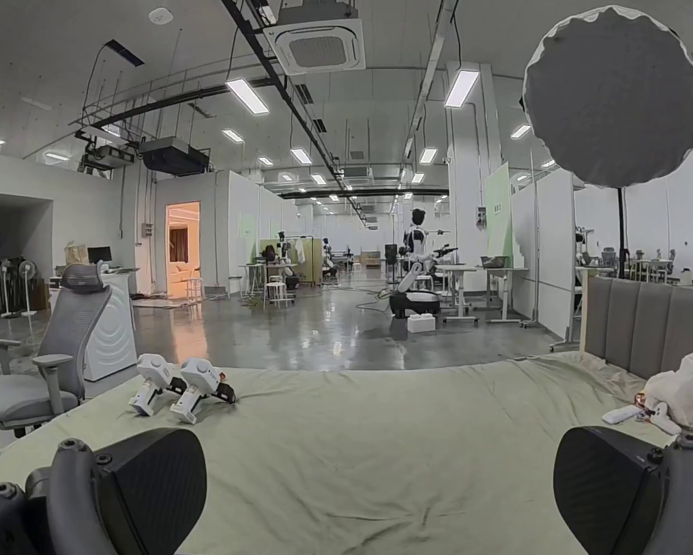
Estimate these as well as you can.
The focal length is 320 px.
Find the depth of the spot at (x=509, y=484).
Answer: 19.6 in
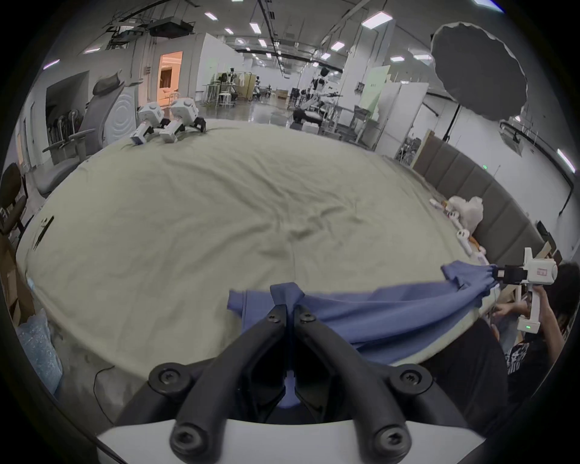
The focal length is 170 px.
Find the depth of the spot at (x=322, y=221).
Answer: 13.5 in
